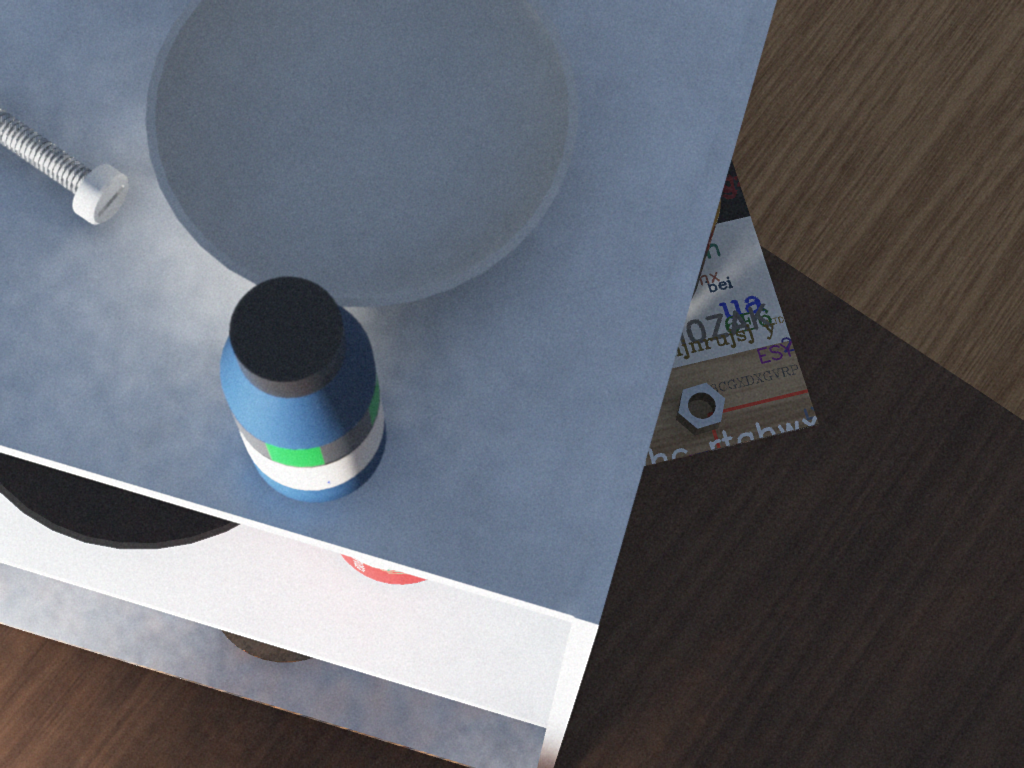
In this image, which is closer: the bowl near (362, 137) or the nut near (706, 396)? The bowl.
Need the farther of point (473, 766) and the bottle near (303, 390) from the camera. Point (473, 766).
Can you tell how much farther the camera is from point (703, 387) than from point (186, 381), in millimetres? 480 millimetres.
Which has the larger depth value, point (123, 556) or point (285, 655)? Point (285, 655).
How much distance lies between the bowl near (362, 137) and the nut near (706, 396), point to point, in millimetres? 496 millimetres.
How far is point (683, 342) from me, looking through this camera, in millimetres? 1055 millimetres.
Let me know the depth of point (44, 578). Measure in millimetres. 993 millimetres.
